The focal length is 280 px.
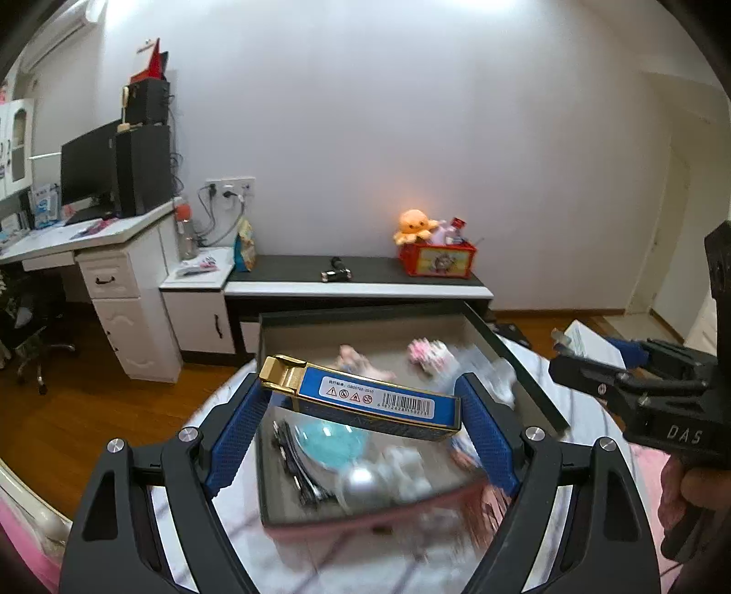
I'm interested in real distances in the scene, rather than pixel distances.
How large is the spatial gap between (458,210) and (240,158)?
1.113 meters

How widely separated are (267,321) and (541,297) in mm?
2041

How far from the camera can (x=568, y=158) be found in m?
1.224

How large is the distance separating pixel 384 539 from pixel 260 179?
133.7 centimetres

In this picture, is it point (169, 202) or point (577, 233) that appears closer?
point (169, 202)

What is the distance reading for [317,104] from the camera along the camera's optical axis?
40.14 inches

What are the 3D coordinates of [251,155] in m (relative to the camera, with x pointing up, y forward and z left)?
(0.663, 1.098, 0.492)

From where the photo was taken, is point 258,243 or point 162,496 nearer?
point 162,496

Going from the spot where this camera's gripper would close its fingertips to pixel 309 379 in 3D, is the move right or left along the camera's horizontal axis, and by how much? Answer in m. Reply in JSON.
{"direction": "left", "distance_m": 0.018}

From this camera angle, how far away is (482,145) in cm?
118.4

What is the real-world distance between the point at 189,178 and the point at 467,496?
1492 millimetres

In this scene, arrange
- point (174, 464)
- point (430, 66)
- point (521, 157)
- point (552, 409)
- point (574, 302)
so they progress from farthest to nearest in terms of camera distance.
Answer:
1. point (574, 302)
2. point (521, 157)
3. point (430, 66)
4. point (552, 409)
5. point (174, 464)

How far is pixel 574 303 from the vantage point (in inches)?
73.07

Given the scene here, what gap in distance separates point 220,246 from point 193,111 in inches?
28.04

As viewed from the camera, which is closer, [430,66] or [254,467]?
[254,467]

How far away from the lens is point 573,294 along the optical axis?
179.7 cm

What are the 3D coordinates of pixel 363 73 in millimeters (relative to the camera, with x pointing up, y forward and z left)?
(1017, 960, -23)

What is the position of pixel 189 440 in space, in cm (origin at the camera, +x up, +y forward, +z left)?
(-4.1, 6.4, 5.0)

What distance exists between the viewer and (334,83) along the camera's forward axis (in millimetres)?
974

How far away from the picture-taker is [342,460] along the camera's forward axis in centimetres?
22.5

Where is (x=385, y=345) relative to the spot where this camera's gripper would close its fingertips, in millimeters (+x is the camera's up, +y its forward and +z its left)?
(-24, 237, -35)

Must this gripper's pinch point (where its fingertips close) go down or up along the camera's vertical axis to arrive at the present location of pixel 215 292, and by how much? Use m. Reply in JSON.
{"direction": "up", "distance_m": 0.069}

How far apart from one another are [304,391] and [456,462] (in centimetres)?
20.9

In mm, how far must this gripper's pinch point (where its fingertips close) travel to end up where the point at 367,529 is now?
146

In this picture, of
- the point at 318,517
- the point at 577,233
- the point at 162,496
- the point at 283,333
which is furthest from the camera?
the point at 577,233

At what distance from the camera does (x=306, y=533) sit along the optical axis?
0.141 meters

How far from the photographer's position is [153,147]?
80.7 centimetres
